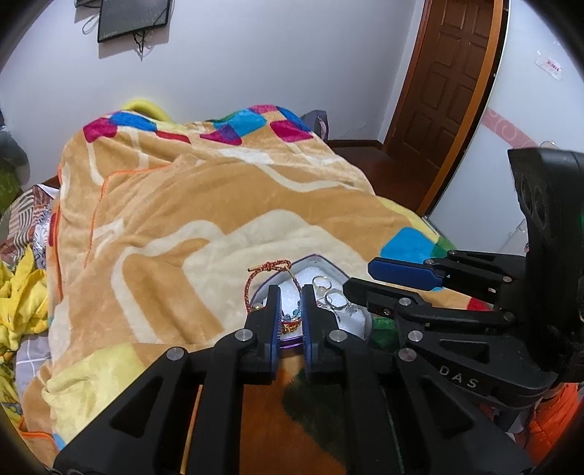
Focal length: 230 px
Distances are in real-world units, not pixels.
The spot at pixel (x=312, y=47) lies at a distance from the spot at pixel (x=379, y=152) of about 124.9 cm.
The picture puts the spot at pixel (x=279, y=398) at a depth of 13.7 cm.
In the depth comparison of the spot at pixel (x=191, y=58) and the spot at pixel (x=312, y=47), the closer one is the spot at pixel (x=191, y=58).
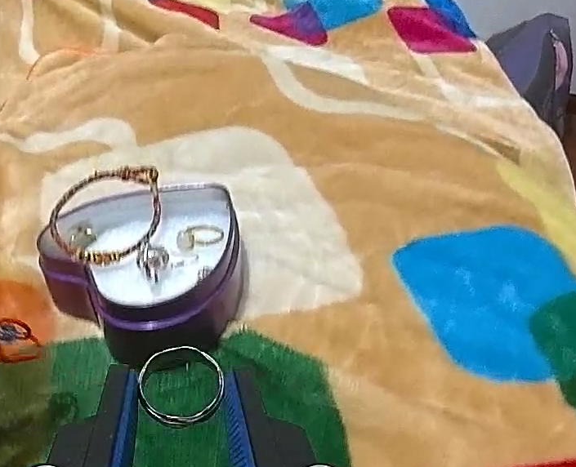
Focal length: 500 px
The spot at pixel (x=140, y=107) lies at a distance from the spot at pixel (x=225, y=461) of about 26.7 cm.
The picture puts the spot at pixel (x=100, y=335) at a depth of 21.6 cm.
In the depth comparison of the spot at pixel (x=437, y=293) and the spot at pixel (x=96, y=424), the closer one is the spot at pixel (x=96, y=424).
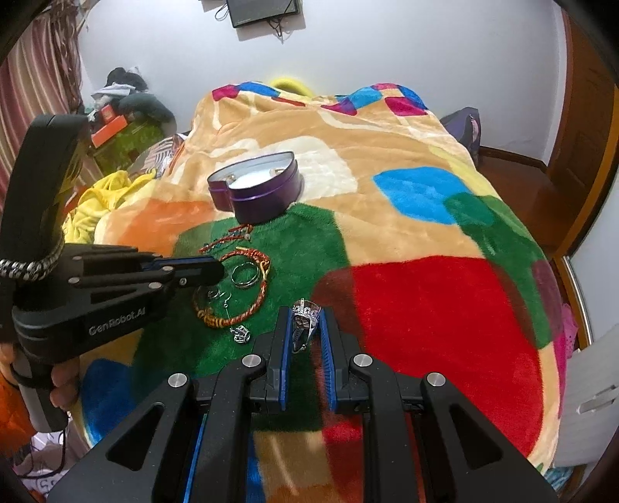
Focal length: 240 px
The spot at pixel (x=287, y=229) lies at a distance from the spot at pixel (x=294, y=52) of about 145.2 cm.
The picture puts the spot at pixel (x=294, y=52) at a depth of 103.7 cm.
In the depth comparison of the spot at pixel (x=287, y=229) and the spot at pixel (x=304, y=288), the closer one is the spot at pixel (x=304, y=288).
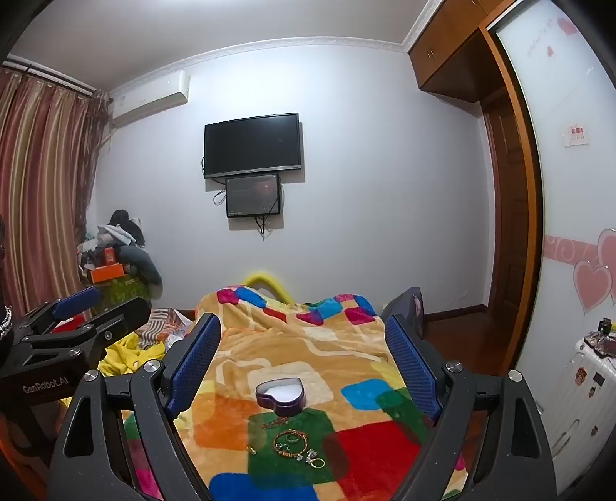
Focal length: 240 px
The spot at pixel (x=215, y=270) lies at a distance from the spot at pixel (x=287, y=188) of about 83.8 cm.
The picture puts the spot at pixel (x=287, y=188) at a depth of 168.0 cm.
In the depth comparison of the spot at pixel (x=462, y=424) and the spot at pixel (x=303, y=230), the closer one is the spot at pixel (x=462, y=424).
